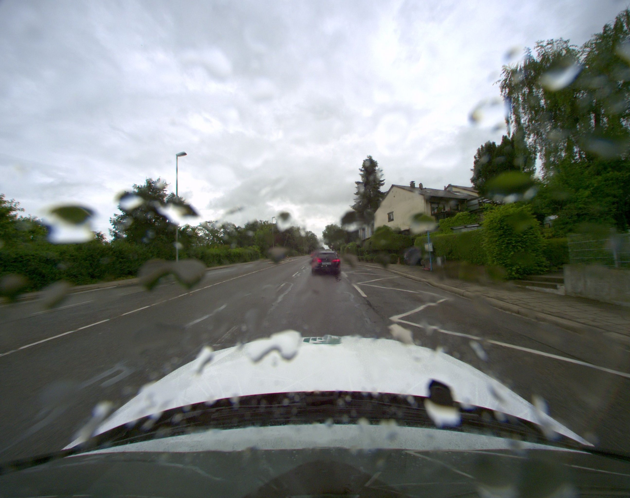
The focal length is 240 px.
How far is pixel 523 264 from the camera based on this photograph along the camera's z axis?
810 cm

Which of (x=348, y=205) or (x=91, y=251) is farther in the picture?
(x=348, y=205)

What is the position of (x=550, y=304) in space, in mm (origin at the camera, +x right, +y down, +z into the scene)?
(5323, 1287, 5418)

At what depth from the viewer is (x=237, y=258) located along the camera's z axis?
3757 centimetres

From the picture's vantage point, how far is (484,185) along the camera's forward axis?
71.2ft

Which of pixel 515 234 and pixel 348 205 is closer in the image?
pixel 515 234

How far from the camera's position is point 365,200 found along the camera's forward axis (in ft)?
143

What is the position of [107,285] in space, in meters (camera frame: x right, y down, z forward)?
(-11.84, 2.07, 13.19)

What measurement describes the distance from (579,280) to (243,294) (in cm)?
966

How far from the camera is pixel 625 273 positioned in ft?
16.7

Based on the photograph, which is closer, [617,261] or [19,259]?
[617,261]

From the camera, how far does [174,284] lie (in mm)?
12185

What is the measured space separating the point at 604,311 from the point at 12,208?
22.8 m

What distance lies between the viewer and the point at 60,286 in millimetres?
12606

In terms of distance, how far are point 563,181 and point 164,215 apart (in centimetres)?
2610

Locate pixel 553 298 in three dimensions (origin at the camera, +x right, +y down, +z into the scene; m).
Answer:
(5.99, 1.28, 6.04)

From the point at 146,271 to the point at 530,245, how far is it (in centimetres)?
2339

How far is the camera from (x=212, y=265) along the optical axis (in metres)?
29.0

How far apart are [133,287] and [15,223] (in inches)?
262

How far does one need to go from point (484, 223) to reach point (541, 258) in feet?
6.74

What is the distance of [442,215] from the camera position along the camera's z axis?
2565cm

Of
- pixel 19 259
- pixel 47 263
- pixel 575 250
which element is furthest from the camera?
pixel 47 263

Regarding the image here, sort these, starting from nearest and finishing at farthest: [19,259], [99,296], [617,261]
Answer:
1. [617,261]
2. [99,296]
3. [19,259]
